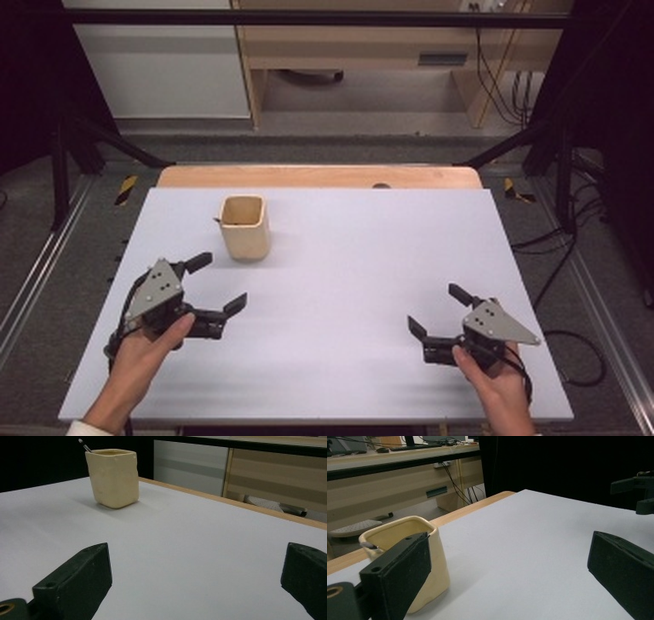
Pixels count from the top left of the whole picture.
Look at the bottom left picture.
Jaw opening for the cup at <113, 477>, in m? 0.094 m
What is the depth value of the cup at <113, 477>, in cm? 36.0 cm
